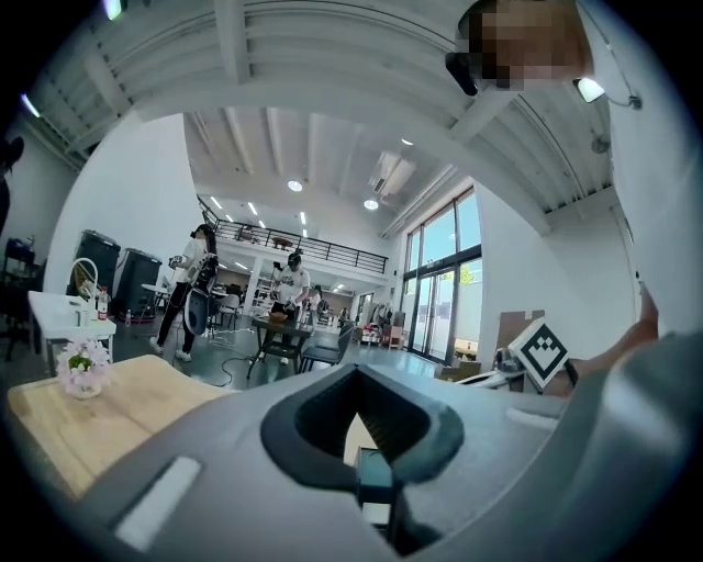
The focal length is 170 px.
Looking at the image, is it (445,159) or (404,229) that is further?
(404,229)

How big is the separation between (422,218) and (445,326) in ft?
11.42

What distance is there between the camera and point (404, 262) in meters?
5.89

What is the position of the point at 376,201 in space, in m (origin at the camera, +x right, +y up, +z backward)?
(0.871, 3.017, -5.765)

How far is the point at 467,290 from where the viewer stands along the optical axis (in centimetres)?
327.9

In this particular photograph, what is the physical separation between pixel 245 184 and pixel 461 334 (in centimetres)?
885.0

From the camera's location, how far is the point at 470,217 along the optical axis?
134.45 inches

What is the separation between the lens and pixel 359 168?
501.3 centimetres

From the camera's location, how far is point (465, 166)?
113.6 cm

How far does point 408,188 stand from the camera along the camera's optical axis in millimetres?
5023

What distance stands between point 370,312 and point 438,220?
3894 millimetres

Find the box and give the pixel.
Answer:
(374, 479)

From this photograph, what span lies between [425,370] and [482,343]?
1319mm

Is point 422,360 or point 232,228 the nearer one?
point 422,360

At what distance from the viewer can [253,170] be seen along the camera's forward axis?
554.1 centimetres

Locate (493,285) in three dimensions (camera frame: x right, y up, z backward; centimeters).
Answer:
(236.8, -5.8, -229.9)

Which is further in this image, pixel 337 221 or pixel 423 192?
pixel 337 221

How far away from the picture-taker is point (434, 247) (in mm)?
4636
